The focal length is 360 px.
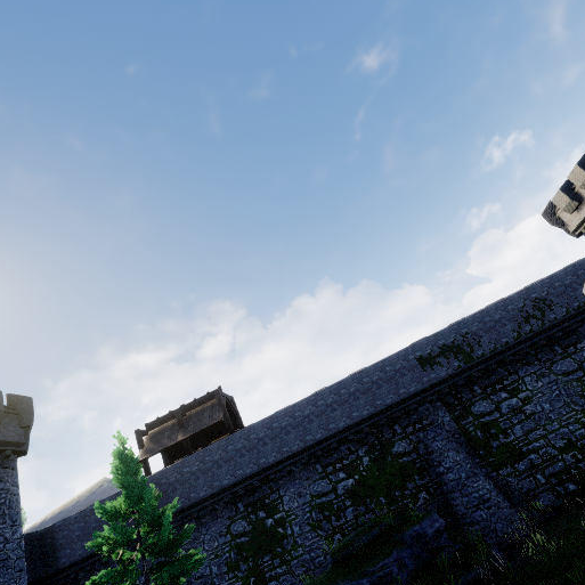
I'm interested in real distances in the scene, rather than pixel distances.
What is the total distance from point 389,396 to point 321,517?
7593 mm

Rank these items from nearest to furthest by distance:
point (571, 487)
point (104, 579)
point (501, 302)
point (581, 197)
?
point (104, 579), point (571, 487), point (501, 302), point (581, 197)

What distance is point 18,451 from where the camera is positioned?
19132 millimetres

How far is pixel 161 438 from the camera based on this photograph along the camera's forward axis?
23100mm

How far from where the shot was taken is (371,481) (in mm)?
19480

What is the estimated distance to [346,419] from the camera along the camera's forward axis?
20702 mm

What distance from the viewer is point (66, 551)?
20.1 meters

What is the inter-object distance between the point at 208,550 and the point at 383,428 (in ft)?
39.3

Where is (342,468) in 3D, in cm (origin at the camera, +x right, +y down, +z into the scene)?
(279, 997, 2002)

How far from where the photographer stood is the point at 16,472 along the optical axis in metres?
18.8

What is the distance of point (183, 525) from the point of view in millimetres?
19959

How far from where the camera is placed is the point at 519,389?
66.5ft

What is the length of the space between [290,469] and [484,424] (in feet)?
35.8

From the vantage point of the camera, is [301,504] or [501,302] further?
[501,302]

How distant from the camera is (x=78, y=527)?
20.6 meters

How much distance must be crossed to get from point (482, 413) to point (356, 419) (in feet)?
22.5

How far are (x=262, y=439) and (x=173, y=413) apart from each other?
7.71 metres

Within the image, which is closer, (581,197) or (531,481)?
(531,481)

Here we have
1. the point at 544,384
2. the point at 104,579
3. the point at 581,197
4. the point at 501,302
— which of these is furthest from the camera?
the point at 581,197

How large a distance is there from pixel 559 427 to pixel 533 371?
9.97 feet

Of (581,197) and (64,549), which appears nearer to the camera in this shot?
(64,549)

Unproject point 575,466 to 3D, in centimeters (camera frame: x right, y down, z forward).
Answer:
(1410, 881, 1824)

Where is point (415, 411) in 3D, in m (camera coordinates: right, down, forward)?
(6.95, 6.83, 20.56)
